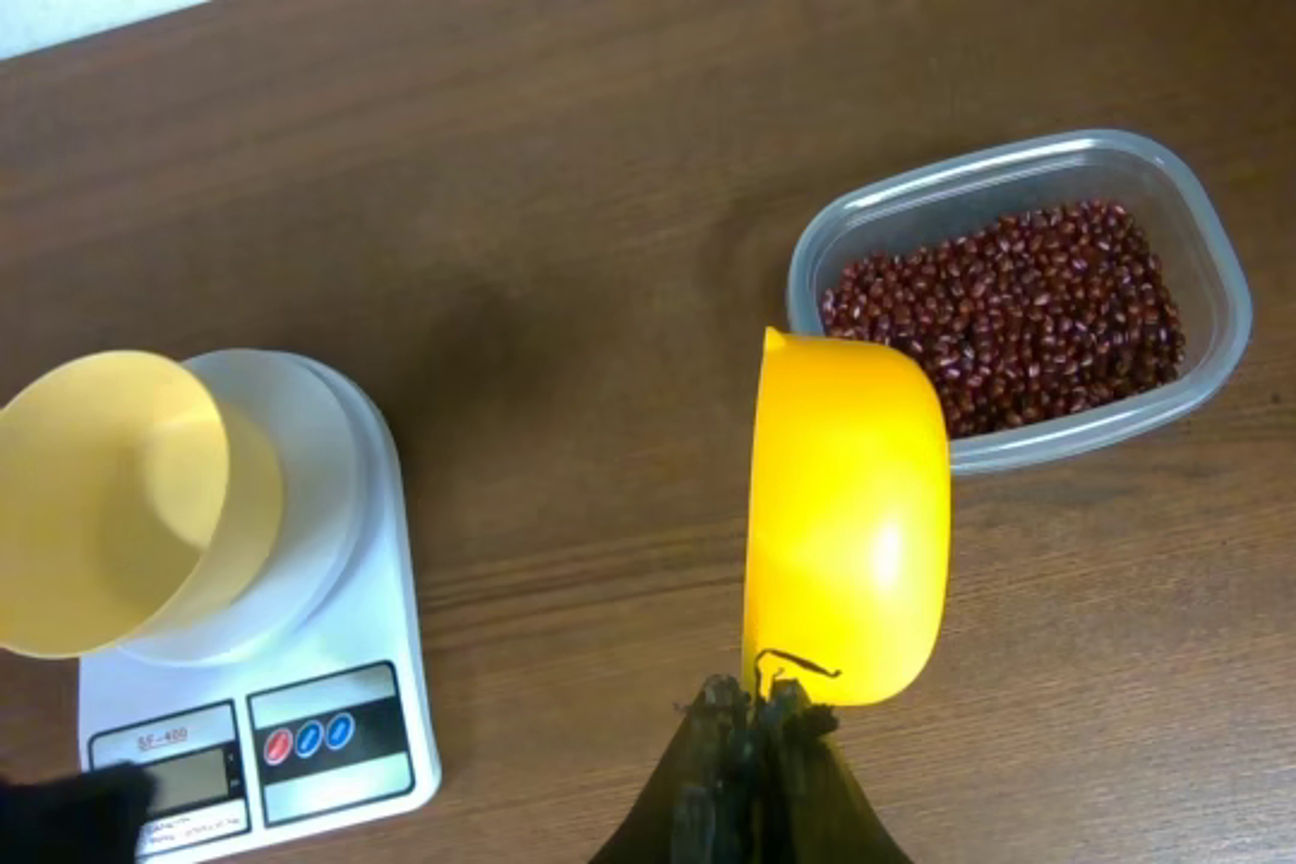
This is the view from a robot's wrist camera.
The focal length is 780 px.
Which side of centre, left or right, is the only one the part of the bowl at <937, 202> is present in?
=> right
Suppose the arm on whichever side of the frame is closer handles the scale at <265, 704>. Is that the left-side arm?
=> yes
